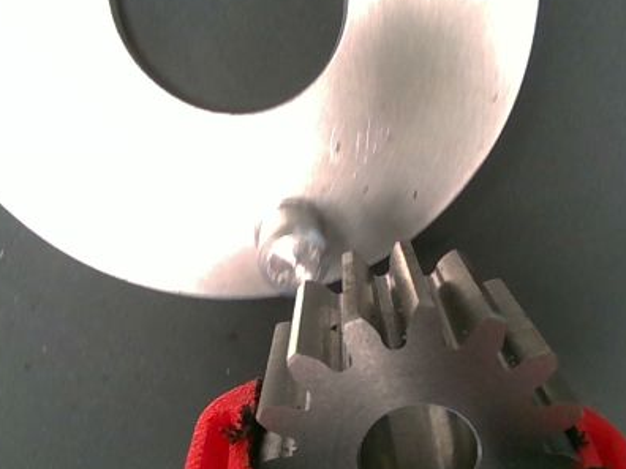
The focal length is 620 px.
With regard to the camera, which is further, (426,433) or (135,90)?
(135,90)

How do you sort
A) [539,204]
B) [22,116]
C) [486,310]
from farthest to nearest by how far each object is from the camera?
[539,204]
[22,116]
[486,310]

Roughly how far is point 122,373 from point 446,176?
9.6 cm

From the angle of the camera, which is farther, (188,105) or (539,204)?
(539,204)

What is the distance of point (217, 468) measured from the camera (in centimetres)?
7.5

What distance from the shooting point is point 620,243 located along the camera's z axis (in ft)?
0.534

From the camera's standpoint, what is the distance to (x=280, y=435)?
0.246ft

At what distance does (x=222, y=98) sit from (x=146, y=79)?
0.055ft

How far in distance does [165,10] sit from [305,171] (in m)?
0.046

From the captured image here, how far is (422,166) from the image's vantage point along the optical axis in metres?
0.146

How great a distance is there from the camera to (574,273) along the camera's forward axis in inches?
6.46

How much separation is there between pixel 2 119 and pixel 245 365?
0.081m

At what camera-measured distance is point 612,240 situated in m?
0.162

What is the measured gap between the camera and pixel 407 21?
0.136 metres

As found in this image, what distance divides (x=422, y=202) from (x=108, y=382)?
9.3cm

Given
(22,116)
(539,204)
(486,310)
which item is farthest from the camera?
(539,204)

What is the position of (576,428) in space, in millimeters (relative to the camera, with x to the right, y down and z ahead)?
(34, 25, 78)

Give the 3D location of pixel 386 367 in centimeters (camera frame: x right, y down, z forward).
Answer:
(0.9, 1.6, 7.3)

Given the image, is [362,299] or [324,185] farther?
[324,185]

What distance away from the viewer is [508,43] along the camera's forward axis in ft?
0.457

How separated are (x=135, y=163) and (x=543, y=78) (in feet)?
0.324

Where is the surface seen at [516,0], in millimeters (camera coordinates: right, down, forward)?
(45, -52, 137)

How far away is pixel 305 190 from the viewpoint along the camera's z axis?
0.145 metres
